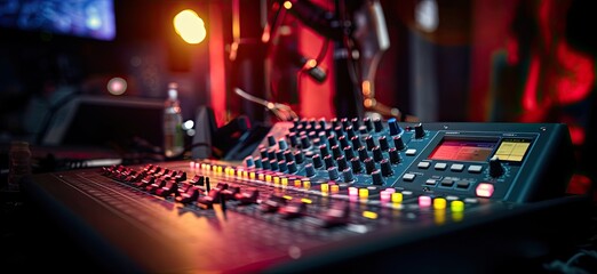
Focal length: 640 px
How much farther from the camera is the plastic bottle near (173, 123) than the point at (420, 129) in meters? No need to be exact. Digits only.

0.9

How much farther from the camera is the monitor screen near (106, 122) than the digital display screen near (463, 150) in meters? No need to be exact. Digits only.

1.0

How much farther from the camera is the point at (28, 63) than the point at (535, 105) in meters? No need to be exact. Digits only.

0.5

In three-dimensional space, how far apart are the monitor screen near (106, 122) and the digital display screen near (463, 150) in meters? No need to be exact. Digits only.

1.3

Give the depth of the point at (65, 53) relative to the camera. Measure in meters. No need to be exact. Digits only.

2.8

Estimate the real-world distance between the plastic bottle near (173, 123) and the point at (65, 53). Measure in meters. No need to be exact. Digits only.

1.2

